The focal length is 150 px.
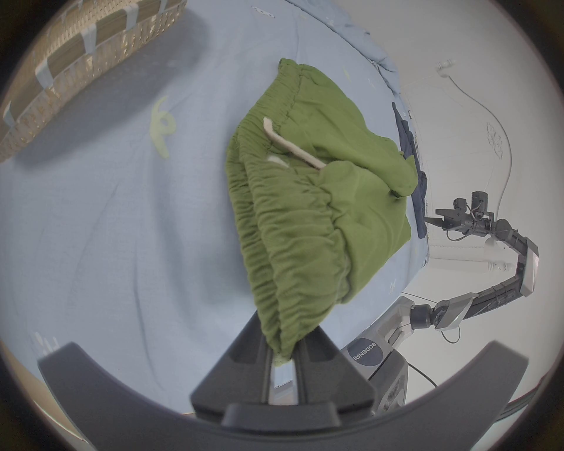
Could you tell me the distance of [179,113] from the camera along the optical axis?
90 mm

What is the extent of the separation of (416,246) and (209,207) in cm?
73.3

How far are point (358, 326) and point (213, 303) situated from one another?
0.263 metres

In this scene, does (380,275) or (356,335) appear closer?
(356,335)

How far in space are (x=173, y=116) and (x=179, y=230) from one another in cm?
9.2

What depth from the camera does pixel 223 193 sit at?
0.114 m

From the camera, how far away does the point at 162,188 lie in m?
0.089

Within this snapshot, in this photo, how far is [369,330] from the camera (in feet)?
0.944

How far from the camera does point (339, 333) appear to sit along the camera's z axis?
0.653ft

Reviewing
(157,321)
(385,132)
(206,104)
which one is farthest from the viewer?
(385,132)

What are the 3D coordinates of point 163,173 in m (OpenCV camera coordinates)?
(-0.086, -0.038, 0.089)

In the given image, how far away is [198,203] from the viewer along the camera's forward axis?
0.341 feet

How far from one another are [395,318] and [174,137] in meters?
0.613

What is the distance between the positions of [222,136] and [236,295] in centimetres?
13.5

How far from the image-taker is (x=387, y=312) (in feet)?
1.197

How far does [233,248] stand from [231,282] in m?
0.028

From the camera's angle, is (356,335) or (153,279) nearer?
(153,279)

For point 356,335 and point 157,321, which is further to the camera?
point 356,335

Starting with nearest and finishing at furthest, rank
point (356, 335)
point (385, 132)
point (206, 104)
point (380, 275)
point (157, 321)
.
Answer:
point (157, 321)
point (206, 104)
point (356, 335)
point (380, 275)
point (385, 132)

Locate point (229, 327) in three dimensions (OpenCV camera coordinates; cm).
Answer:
(-4.7, 8.8, 11.2)

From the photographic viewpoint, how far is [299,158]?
122 millimetres

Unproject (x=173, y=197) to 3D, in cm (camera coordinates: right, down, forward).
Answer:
(-7.9, -2.0, 9.3)

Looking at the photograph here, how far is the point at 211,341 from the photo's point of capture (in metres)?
0.102
